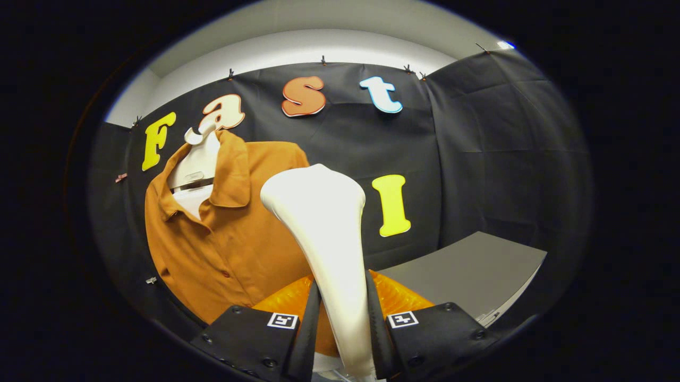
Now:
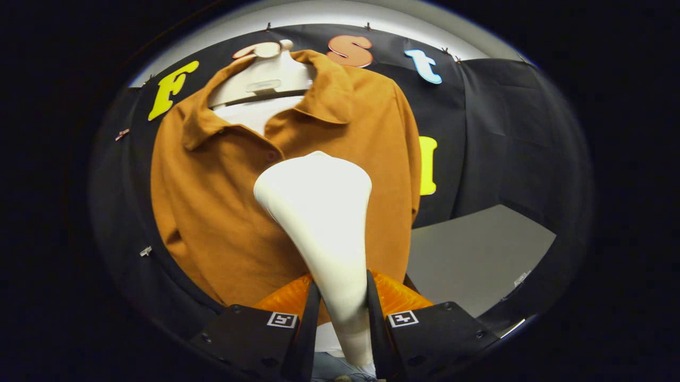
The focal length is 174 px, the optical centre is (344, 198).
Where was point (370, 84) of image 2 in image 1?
[269, 158]
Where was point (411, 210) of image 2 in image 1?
hidden
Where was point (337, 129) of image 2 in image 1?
[241, 210]
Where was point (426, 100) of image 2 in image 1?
[389, 133]
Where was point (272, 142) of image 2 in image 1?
[204, 223]
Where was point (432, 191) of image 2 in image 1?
[407, 228]
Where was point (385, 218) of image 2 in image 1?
[293, 273]
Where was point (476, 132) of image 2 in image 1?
[450, 156]
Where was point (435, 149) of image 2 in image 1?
[404, 185]
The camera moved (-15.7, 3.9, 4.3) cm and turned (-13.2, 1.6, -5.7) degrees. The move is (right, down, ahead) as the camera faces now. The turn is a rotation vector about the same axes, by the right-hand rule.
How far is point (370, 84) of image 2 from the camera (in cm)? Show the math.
In image 1: (269, 158)
Lens distortion: too large to triangulate
Depth by eye ~ 19.1 cm
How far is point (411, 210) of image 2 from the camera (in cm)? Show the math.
In image 1: hidden, so can't triangulate
Depth by eye ~ 24.4 cm
